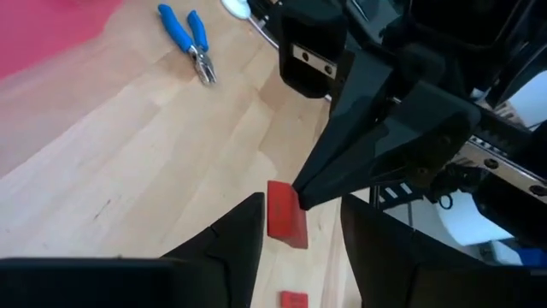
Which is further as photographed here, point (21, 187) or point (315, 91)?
point (21, 187)

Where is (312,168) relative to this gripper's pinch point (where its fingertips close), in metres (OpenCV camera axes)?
(0.006, -0.014, 0.016)

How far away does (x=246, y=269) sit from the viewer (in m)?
0.076

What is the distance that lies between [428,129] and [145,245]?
274 mm

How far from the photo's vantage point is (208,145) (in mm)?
381

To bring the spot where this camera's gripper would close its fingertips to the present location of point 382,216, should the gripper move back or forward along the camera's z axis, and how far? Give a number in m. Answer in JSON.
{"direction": "back", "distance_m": 0.026}

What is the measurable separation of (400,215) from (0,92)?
2.851 metres

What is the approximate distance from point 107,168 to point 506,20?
328 millimetres

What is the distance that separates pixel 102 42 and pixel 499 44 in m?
0.393

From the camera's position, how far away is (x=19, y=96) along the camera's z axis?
0.260 metres

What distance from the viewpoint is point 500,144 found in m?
0.137

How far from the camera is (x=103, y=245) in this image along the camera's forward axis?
10.07 inches

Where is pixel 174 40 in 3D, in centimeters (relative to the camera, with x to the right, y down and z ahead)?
(-15.4, -17.6, 41.7)

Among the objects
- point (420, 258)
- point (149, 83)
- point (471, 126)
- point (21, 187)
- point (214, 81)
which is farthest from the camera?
point (214, 81)

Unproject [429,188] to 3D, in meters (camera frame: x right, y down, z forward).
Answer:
(0.454, 0.094, 0.814)

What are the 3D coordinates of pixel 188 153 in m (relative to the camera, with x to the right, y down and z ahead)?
(-0.113, -0.004, 0.356)

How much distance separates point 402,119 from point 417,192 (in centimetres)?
78.5

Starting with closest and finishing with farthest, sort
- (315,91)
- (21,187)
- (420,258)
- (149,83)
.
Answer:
(420,258)
(315,91)
(21,187)
(149,83)

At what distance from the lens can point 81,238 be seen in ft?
0.812

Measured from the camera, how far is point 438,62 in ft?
0.437

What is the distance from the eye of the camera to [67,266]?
0.114 ft

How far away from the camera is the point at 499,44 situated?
12.4 cm

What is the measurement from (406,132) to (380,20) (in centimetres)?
114.0

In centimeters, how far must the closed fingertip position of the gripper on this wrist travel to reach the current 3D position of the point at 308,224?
35.5

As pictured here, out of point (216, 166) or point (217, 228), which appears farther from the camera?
point (216, 166)

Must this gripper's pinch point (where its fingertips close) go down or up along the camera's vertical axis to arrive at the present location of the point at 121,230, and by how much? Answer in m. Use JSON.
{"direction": "down", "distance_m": 0.054}

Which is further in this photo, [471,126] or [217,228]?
[471,126]
